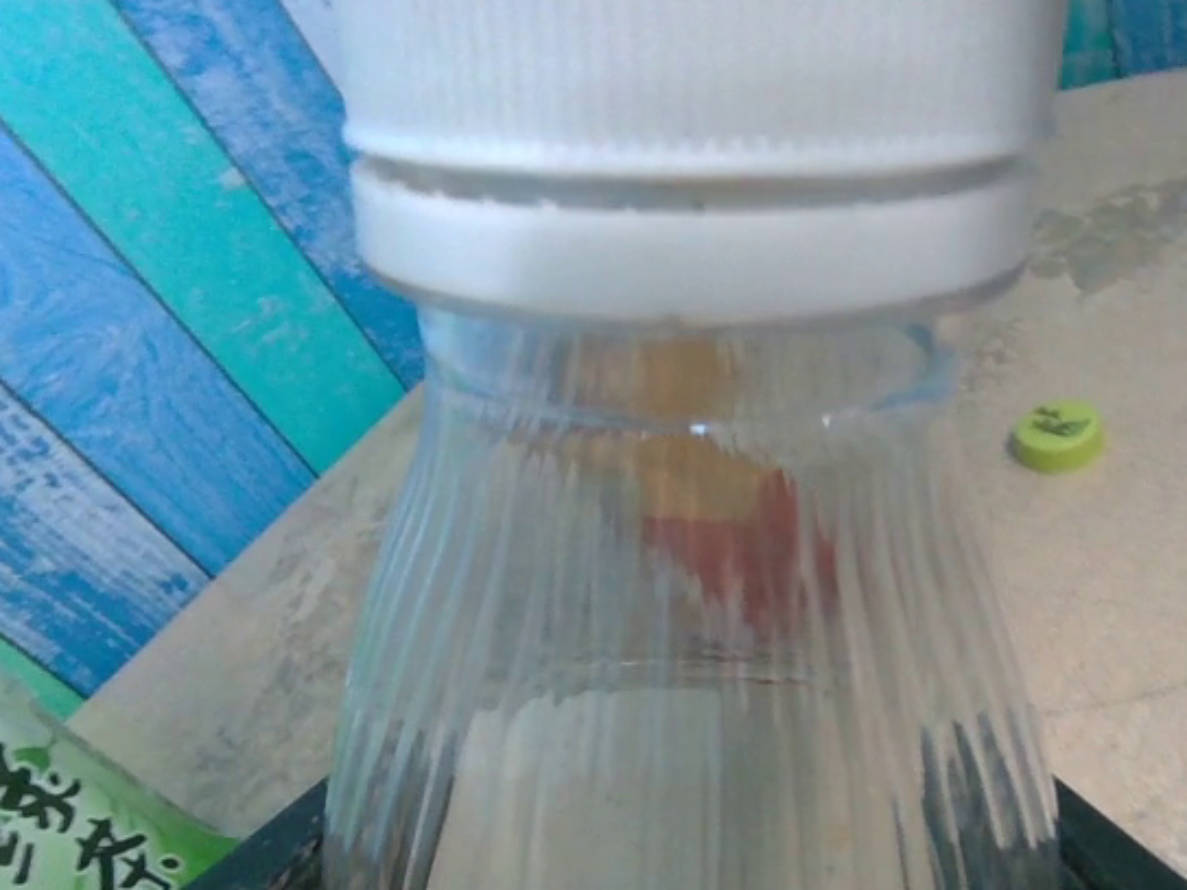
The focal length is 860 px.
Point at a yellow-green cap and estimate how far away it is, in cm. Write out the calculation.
Location: (1061, 434)
Opposite edges: (1011, 437), (1102, 437)
Size in the image = 1102 - 1011 = 91 px
Actual size ≈ 3.2 cm
Distance from the camera = focal length * actual size / size in the image = 860 * 3.2 / 91 = 30.2 cm
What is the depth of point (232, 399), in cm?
55.6
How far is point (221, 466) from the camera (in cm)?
55.2
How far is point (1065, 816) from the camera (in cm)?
6.9
